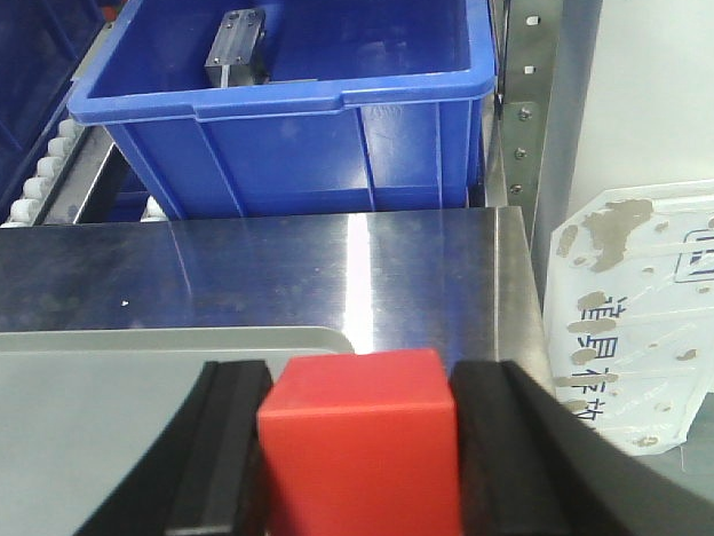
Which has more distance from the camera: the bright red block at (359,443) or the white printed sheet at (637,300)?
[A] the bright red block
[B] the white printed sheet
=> [B]
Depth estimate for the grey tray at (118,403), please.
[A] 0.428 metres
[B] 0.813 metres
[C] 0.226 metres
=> [A]
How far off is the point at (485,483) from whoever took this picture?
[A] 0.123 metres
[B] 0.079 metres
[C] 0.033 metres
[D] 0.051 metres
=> [B]
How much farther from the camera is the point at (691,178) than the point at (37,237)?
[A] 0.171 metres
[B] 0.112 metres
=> [A]
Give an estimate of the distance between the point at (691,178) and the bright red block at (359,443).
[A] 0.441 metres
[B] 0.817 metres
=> [B]
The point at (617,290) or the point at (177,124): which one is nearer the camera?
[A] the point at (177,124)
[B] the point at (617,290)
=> [A]
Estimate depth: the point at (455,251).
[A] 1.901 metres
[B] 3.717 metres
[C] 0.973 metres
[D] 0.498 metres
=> [D]
